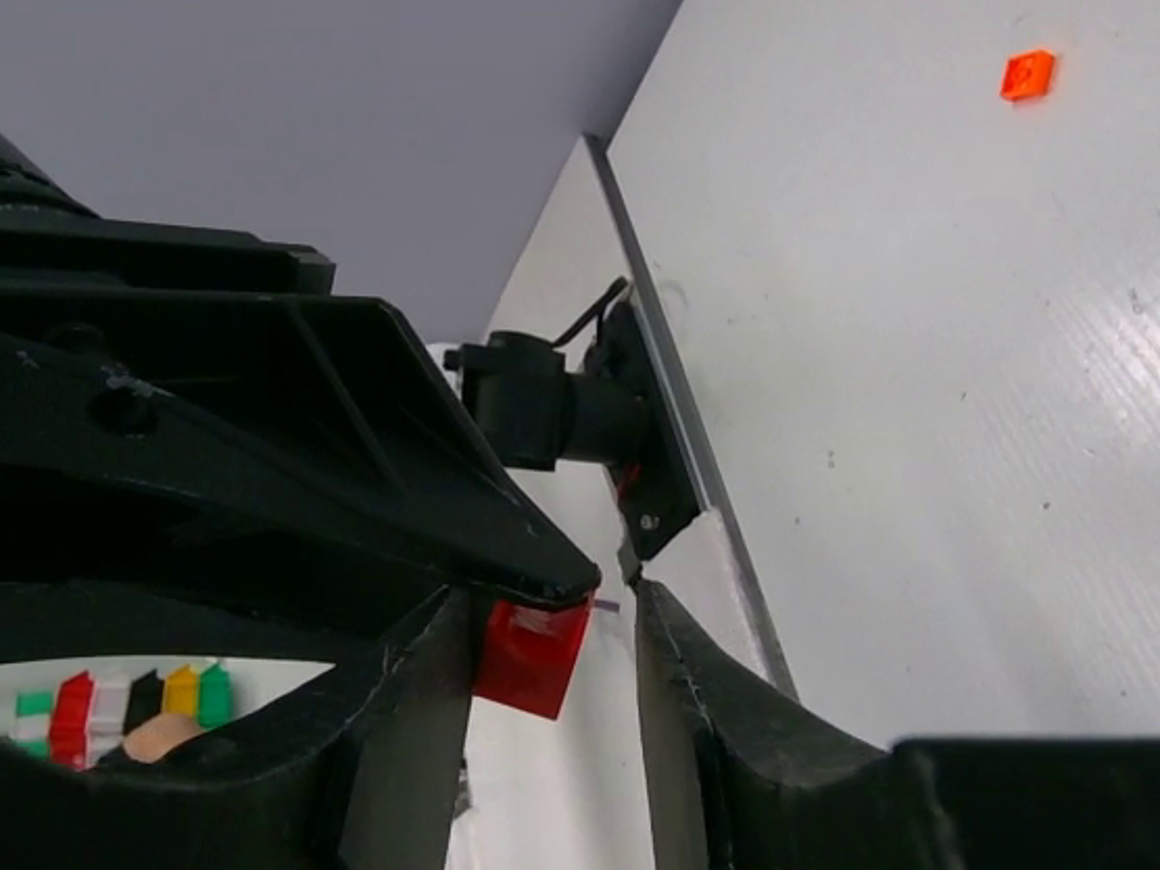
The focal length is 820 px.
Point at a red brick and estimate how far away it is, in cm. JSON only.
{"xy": [533, 656], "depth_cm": 14.4}
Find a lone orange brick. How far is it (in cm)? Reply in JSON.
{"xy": [1027, 76], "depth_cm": 33.8}
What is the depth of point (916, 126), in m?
0.40
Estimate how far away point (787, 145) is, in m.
0.49
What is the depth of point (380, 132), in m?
0.70
